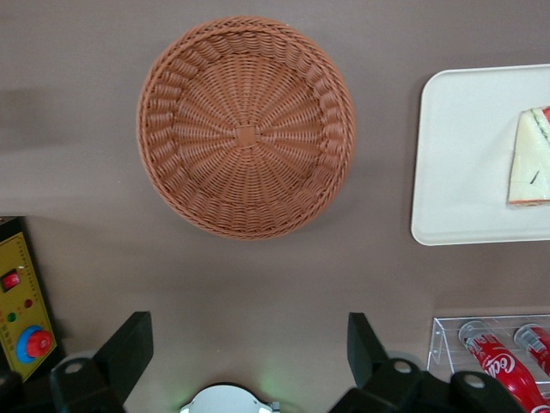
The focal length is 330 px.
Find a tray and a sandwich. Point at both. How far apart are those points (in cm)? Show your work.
Tray: pixel (455, 154), depth ≈ 50.1 cm
Sandwich: pixel (530, 159), depth ≈ 50.1 cm
Offset across the image ≈ 11.5 cm
Depth offset = 50.1 − 50.1 = 0.0 cm
Straight-line distance = √(offset across the image² + depth offset²) = √(11.5² + 0.0²) = 11.5 cm
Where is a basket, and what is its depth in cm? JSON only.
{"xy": [247, 126], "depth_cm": 47.8}
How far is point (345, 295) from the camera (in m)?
0.59
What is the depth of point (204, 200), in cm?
50.9
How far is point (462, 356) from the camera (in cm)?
62.3
